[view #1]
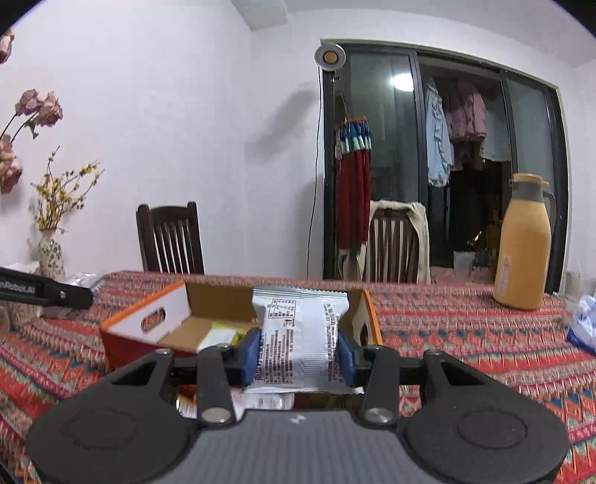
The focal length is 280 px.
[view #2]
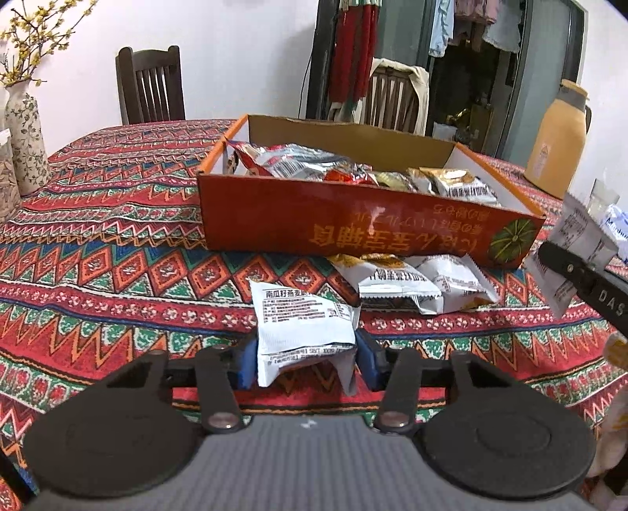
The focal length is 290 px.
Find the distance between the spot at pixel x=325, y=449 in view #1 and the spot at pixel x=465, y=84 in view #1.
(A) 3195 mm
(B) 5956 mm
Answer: A
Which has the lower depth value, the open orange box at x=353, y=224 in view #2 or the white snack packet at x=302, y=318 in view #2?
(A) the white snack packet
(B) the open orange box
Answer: A
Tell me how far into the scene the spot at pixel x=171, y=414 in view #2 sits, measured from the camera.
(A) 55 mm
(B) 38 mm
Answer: A
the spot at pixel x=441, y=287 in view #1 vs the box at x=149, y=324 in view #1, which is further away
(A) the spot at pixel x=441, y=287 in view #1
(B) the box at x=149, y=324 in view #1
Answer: A
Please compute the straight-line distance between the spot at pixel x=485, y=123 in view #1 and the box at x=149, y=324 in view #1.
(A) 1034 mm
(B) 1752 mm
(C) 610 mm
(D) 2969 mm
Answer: D
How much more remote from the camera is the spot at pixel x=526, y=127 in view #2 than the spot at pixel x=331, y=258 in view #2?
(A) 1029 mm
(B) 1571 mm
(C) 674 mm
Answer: B
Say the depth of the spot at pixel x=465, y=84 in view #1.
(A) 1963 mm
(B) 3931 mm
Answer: A
